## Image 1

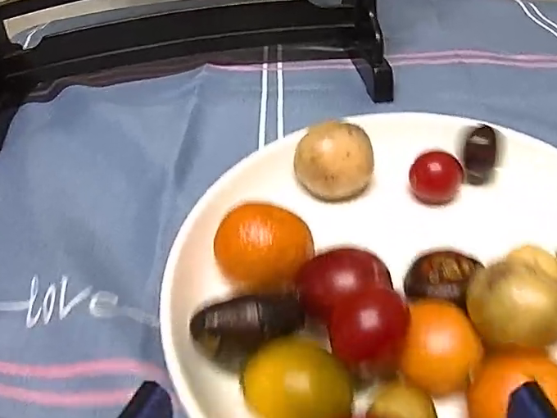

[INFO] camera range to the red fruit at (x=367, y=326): 17 cm
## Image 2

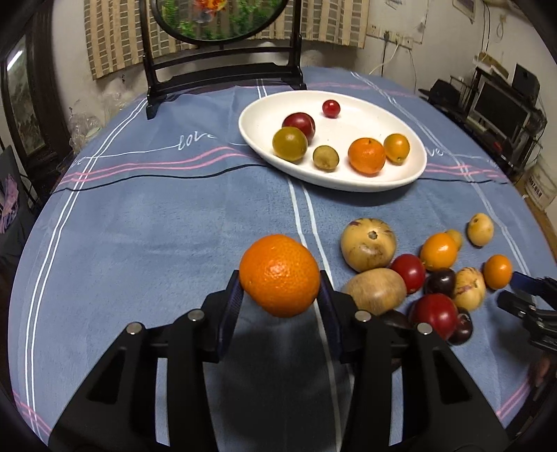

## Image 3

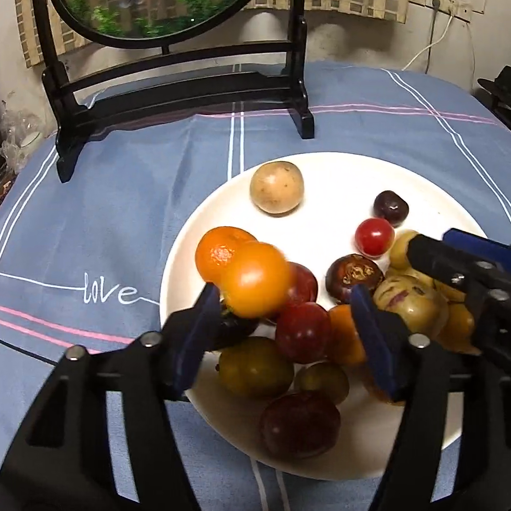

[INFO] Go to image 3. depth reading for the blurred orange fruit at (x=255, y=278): 13 cm
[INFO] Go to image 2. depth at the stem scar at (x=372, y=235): 15 cm
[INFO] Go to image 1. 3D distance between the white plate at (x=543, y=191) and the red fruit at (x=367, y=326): 17 cm
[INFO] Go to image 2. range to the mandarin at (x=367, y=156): 21 cm
